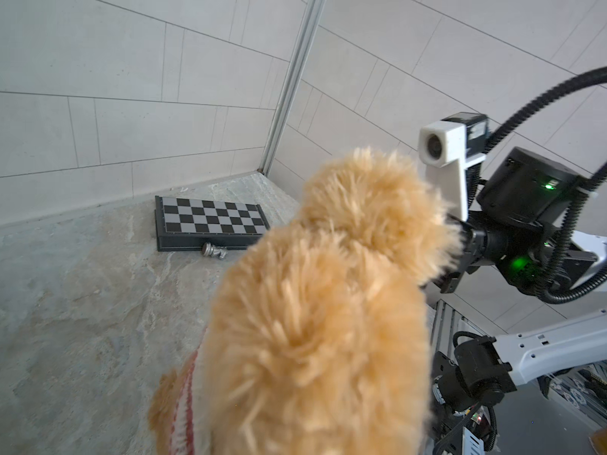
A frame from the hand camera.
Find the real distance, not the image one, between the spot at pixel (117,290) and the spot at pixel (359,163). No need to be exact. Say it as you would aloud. Four hundred seventy-eight millimetres.
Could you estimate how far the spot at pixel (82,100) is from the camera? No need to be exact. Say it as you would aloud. Four hundred forty millimetres.
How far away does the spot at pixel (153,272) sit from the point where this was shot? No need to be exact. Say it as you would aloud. Four hundred sixty-five millimetres.
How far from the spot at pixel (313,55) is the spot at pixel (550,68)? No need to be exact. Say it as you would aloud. Five hundred sixty millimetres.
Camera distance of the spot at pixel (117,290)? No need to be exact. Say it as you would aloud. Four hundred fifteen millimetres.
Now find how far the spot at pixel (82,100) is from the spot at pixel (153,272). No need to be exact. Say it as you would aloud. Two hundred ninety-seven millimetres.
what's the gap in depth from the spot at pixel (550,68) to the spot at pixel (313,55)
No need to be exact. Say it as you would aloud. Two hundred thirty millimetres.
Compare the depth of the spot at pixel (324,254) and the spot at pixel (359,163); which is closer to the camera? The spot at pixel (324,254).
